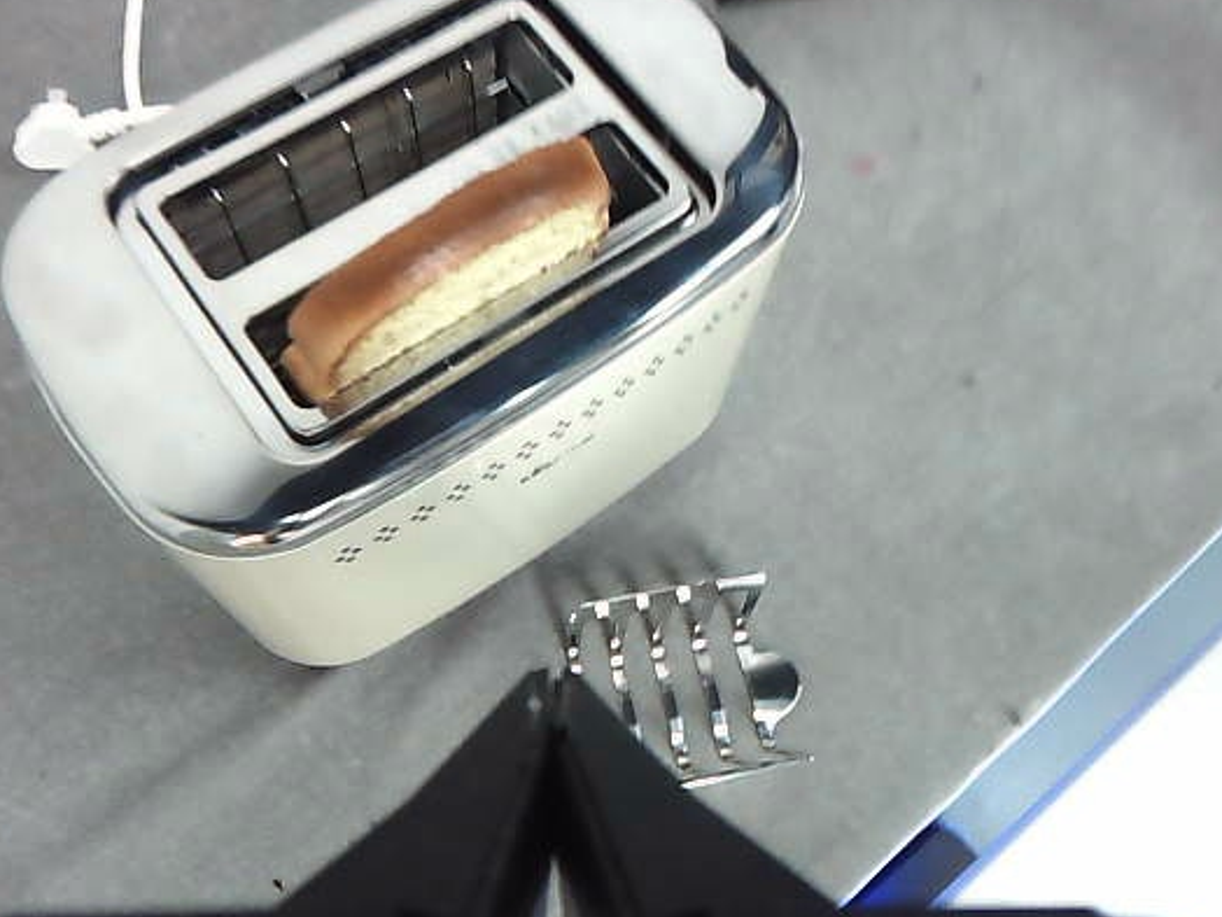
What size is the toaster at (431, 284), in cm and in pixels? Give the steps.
Physical size ≈ 24.8 cm
Opposite edges: (102, 482), (766, 84)
Size in the image = √((766 − 102)² + (482 − 84)²) = 774 px
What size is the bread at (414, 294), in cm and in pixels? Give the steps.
Physical size ≈ 10.9 cm
Opposite edges: (290, 375), (603, 172)
Size in the image = √((603 − 290)² + (375 − 172)²) = 373 px
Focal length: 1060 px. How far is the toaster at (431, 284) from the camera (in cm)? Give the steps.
Depth = focal length × physical size ÷ size in the image = 1060 × 24.8 ÷ 774 = 34.0 cm
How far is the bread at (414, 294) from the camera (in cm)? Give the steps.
Depth = focal length × physical size ÷ size in the image = 1060 × 10.9 ÷ 373 = 31.0 cm
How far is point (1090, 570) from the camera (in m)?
0.495
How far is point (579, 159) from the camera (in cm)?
30.8
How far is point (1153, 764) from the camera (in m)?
0.467
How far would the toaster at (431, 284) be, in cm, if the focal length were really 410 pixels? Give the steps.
Depth = focal length × physical size ÷ size in the image = 410 × 24.8 ÷ 774 = 13.1 cm
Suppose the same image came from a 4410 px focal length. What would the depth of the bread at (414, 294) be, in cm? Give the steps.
Depth = focal length × physical size ÷ size in the image = 4410 × 10.9 ÷ 373 = 128.9 cm
